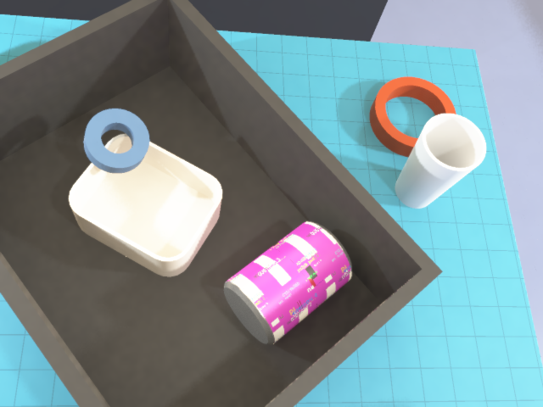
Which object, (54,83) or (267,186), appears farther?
(267,186)

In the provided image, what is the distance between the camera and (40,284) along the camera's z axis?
1.889 feet

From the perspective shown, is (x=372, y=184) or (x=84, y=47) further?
(x=372, y=184)

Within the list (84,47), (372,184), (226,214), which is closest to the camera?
(84,47)

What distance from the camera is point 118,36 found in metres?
0.60

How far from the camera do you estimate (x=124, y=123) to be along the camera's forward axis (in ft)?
1.90

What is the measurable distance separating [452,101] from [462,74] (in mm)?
49

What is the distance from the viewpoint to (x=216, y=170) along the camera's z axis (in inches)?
25.80

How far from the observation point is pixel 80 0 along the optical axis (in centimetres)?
117.4

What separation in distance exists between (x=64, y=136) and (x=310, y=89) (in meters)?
0.30

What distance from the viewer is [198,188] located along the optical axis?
63.1 cm

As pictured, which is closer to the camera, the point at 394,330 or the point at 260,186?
the point at 394,330

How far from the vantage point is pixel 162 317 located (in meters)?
0.58

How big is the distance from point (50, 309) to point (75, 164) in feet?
0.53

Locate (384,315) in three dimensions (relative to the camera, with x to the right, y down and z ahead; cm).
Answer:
(9.5, 9.4, 48.8)

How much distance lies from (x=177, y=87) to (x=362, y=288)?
31.8cm

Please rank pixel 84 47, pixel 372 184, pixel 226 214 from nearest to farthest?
pixel 84 47, pixel 226 214, pixel 372 184

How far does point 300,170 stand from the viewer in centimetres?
58.7

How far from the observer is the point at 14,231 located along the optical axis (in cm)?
59.5

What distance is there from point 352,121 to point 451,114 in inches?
5.70

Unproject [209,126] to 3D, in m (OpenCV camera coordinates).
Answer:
(-0.071, -0.089, 0.678)

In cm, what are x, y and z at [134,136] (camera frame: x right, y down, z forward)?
(-13.6, -6.7, 58.0)

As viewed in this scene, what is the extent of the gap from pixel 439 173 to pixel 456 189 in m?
0.12
